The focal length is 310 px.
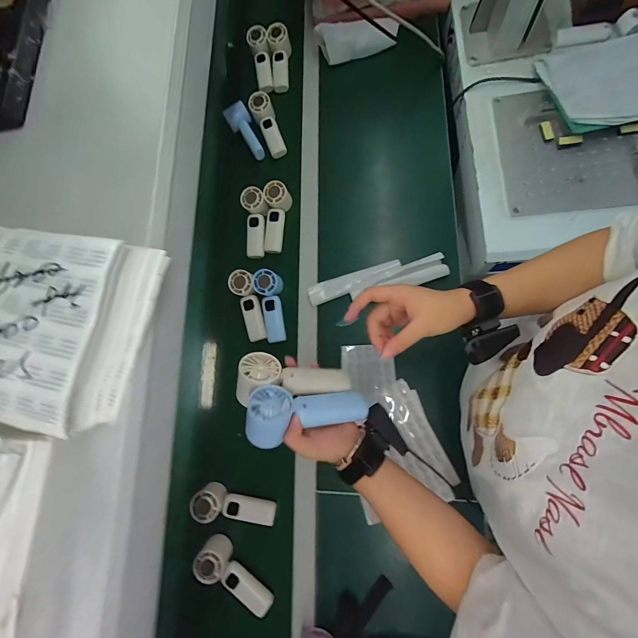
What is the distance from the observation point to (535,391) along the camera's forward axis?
28.7cm

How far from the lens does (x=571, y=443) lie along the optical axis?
24.2 cm

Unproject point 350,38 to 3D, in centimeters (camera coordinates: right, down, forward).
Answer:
(7.4, -65.4, 72.1)

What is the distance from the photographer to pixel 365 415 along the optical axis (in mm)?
404

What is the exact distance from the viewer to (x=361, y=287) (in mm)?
627

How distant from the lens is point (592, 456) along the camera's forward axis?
0.226 metres

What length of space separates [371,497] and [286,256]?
19.77 inches

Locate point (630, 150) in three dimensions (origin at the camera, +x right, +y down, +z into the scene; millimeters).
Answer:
(578, -313, 574)

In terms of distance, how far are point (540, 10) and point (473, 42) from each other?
12.4cm

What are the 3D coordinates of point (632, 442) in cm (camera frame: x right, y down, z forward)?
(21.6, 8.5, 21.3)

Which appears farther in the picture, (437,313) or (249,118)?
(249,118)

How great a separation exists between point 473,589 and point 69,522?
0.360 m

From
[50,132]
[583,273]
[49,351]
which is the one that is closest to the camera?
[49,351]

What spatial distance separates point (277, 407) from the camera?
0.369 m

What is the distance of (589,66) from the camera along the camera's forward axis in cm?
60.3

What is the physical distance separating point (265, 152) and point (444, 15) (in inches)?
20.55

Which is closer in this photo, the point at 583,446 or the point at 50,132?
the point at 583,446

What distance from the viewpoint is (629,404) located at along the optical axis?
0.225m

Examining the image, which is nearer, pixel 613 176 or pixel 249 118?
pixel 613 176

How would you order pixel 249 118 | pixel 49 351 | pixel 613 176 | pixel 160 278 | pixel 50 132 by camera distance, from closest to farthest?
pixel 49 351 → pixel 160 278 → pixel 50 132 → pixel 613 176 → pixel 249 118

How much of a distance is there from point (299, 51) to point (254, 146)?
0.299 metres

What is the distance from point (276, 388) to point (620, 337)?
32.8 centimetres

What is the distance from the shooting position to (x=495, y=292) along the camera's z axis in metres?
0.346
